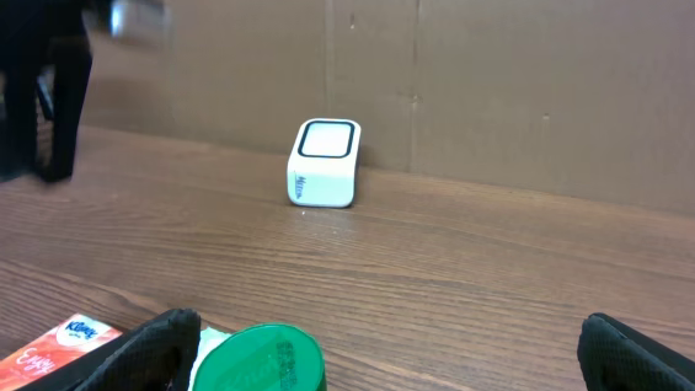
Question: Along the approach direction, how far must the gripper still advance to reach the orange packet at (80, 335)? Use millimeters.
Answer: It's 148 millimeters.

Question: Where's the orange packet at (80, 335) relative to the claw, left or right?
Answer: Pretty sure it's left.

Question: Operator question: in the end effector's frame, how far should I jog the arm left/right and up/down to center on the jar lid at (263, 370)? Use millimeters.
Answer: Shift 66 millimeters left and 103 millimeters down.

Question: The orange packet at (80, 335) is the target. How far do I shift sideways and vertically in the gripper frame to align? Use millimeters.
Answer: Shift 231 millimeters left and 152 millimeters down.

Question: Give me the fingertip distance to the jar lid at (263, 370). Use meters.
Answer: It's 0.144 meters.

